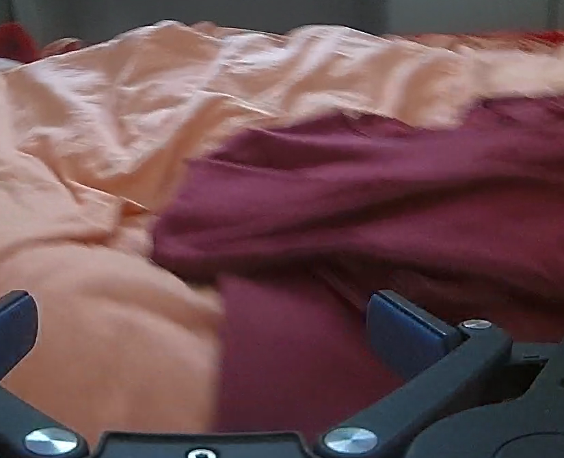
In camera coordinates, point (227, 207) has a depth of 14 inches.
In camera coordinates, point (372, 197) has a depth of 12 inches.
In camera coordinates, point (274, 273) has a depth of 11 inches.
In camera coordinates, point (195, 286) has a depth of 12 inches.
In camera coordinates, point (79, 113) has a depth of 23 inches.
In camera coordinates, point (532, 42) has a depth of 49 inches.
